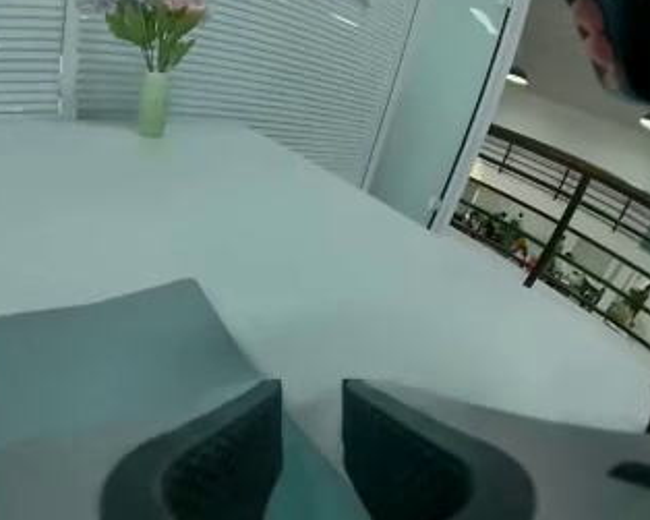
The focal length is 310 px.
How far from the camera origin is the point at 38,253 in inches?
8.12

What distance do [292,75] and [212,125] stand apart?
1.066ft

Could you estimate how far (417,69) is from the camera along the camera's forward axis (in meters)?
1.249

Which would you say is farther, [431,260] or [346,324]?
[431,260]

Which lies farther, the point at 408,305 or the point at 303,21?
the point at 303,21

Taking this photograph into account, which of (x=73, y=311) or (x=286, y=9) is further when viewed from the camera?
(x=286, y=9)

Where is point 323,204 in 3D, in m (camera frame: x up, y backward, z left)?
(0.083, -0.453, 0.001)

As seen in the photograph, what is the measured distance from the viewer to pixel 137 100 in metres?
0.624

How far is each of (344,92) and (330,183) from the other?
64.8 centimetres

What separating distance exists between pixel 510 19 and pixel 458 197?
3.970 feet

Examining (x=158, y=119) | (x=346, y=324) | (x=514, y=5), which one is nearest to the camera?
(x=346, y=324)

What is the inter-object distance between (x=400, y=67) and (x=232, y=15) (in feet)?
2.344

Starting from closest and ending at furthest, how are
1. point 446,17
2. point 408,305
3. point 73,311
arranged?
point 73,311 < point 408,305 < point 446,17

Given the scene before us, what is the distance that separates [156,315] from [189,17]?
1.783ft

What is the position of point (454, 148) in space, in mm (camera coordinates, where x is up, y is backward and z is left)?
(703, -1838, -838)

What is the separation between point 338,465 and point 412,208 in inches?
76.58

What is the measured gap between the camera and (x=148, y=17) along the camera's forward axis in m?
0.392

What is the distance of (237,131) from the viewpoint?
0.713 metres

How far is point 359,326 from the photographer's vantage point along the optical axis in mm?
250

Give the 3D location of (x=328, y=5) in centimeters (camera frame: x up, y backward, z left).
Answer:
(77.7, -76.9, -1.8)

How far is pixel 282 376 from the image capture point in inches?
7.53

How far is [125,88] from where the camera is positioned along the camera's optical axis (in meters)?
0.587

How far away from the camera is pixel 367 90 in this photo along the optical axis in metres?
1.062
